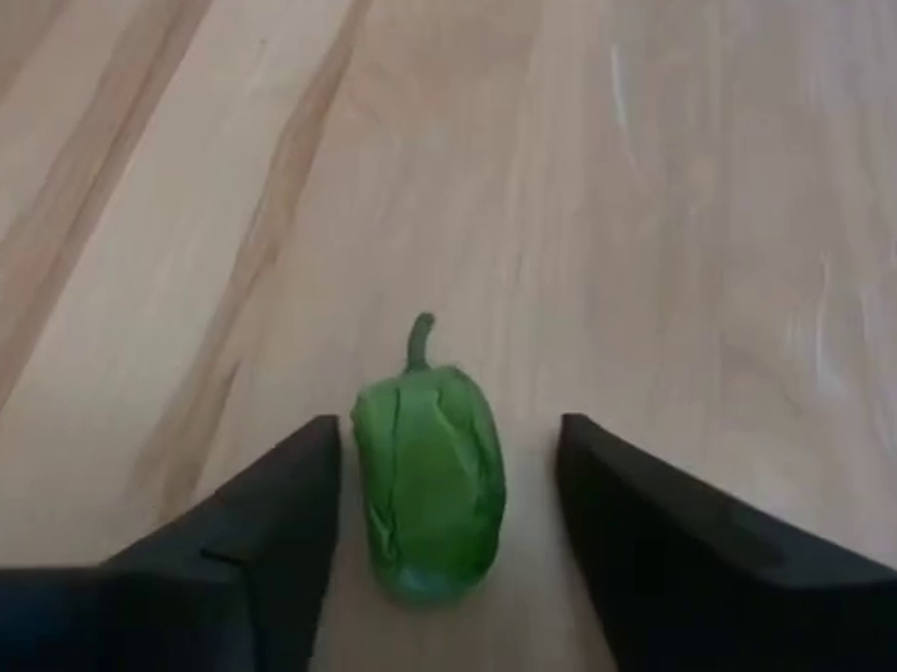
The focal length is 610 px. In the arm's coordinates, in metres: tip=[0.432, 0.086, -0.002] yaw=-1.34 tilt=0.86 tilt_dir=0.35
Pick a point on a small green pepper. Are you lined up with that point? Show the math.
Small green pepper: at (428, 480)
Spot straight below the gripper: (456, 443)
Offset right in the image ≈ -0.003 m
Offset up in the image ≈ -0.010 m
Image right, in the arm's axes = (cos(yaw), sin(yaw)) = (cos(-1.34), sin(-1.34)) = (0.229, -0.973)
Image up, in the arm's axes = (-sin(yaw), cos(yaw)) = (0.973, 0.229)
Move = offset right × image right + offset up × image up = -0.003 × (0.229, -0.973) + (-0.010) × (0.973, 0.229) = (-0.010, 0.001) m
Target = tip + move = (0.432, 0.086) + (-0.010, 0.001) = (0.422, 0.087) m
Distance to move = √((-0.010)² + 0.001²) = 0.010 m
Lined up (within 0.02 m)? 0.010 < 0.02, so yes
